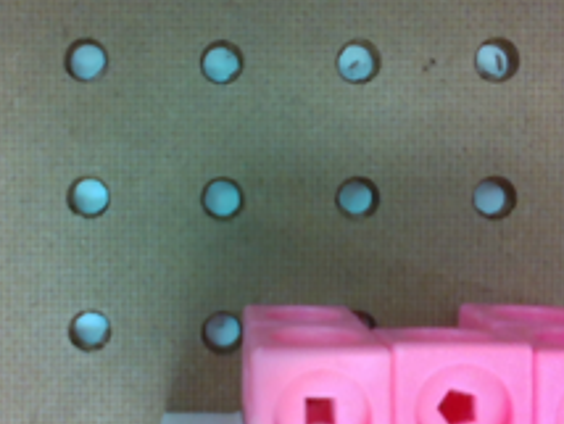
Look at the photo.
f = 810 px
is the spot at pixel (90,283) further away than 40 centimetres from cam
no
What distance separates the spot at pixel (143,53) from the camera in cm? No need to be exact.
15 centimetres
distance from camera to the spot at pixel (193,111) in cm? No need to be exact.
15 centimetres
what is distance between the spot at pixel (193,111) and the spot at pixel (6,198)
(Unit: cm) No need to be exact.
4 centimetres
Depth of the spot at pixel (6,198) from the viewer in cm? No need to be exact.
15 centimetres
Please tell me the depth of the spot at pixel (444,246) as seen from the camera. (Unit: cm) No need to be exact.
15 centimetres
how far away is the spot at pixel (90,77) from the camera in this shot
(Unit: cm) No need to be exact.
15 centimetres
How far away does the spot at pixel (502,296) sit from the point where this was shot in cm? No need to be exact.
15 centimetres
